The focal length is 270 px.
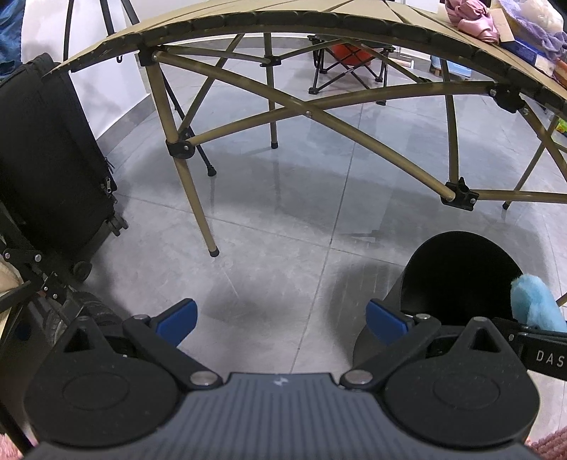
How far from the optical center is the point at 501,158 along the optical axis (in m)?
0.820

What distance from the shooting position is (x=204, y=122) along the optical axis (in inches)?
38.03

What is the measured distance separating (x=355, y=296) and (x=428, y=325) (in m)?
0.474

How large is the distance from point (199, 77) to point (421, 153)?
1.275 m

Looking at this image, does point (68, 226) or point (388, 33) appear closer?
point (388, 33)

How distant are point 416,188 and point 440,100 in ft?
2.719

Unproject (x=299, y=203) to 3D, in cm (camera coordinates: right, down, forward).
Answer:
(4.4, -8.8, 68.9)

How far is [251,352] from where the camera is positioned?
0.480 meters

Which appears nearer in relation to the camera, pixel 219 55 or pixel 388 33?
pixel 388 33

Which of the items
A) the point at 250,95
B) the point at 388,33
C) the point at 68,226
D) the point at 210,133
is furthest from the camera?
the point at 250,95

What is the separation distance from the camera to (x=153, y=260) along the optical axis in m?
0.607

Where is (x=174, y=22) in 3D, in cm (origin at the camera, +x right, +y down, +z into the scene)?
(-9.4, -18.7, 15.8)

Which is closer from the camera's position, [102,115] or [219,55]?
[219,55]

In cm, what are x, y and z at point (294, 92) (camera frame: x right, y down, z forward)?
(5.2, -66.3, 108.2)

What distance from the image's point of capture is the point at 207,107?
105.0 centimetres

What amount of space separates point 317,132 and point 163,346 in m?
0.916

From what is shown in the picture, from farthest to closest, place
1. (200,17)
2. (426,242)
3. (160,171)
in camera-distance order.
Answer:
(160,171) → (426,242) → (200,17)

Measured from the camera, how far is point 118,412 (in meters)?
0.040

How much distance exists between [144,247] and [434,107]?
136.2cm

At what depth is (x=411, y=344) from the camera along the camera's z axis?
0.243ft

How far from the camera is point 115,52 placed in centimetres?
20.4

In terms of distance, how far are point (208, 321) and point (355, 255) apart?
1.170 feet

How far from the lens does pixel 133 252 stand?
24.49 inches
